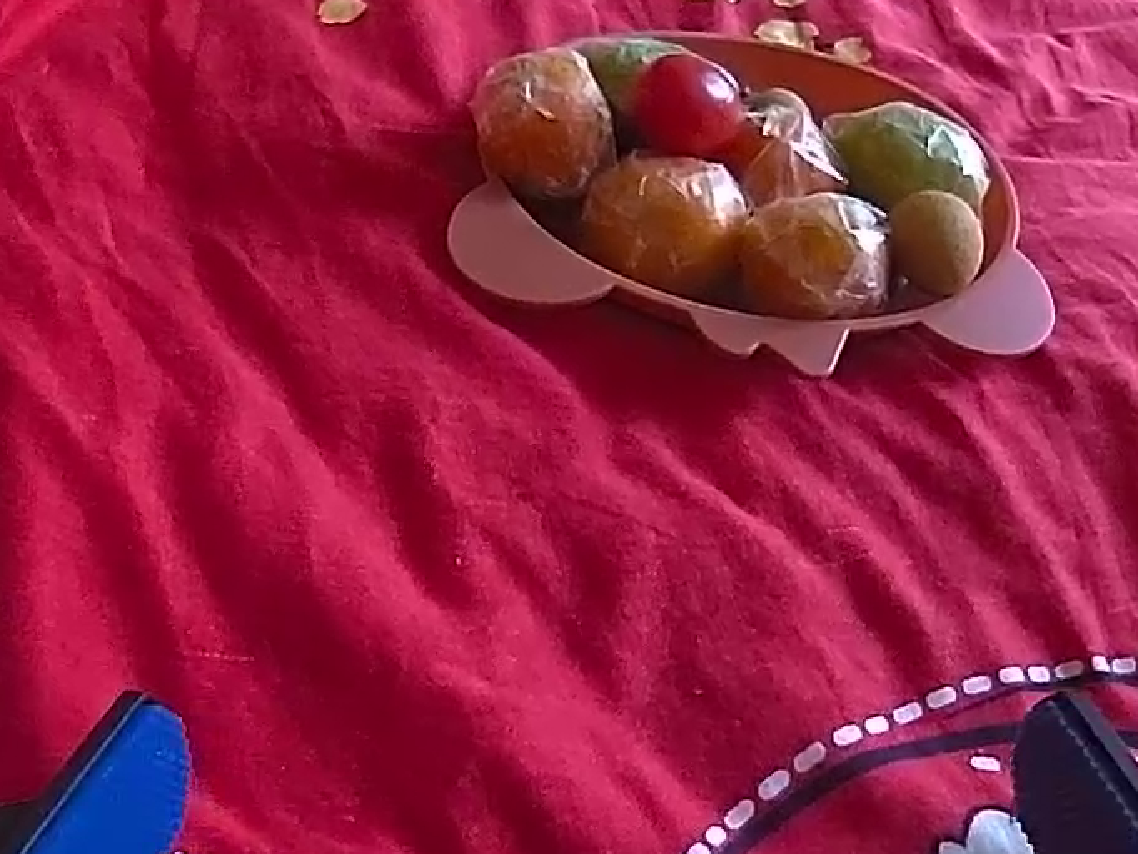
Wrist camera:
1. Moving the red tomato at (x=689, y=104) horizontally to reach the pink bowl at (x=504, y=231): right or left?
left
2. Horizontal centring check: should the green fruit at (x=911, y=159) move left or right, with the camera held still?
left
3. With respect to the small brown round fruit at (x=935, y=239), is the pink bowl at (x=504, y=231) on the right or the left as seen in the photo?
left
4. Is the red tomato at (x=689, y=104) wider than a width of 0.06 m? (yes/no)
no
